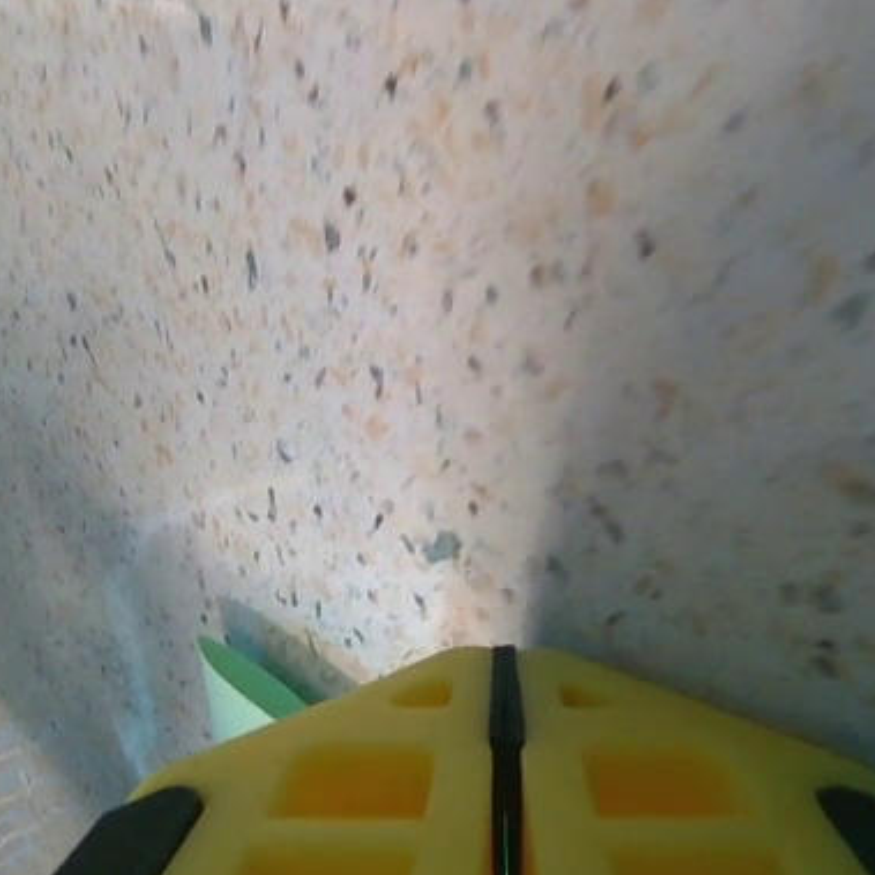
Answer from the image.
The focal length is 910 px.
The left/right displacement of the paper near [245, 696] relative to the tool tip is 4 centimetres left.
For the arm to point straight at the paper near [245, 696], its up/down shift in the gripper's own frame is 3 centimetres down.
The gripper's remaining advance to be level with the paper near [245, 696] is 3 centimetres.
